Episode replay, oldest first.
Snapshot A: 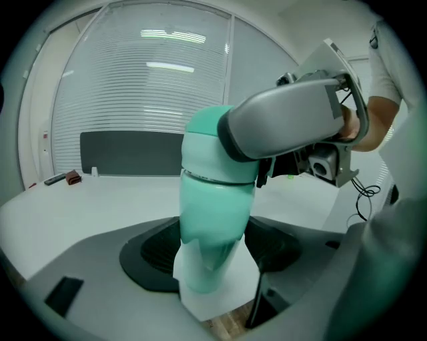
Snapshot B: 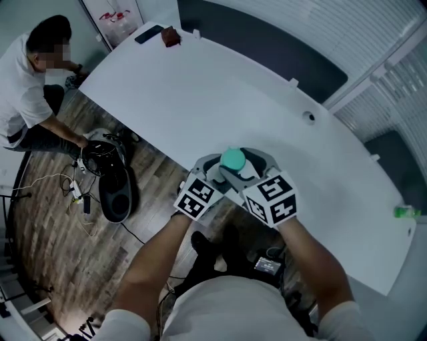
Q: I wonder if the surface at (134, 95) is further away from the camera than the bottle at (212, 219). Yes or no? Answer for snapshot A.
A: Yes.
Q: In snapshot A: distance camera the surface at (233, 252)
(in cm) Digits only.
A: 8.3
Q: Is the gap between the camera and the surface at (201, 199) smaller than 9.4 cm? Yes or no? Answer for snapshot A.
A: Yes.
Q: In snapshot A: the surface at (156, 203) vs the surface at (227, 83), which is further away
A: surface at (227, 83)
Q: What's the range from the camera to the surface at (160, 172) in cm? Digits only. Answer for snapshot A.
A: 54.6
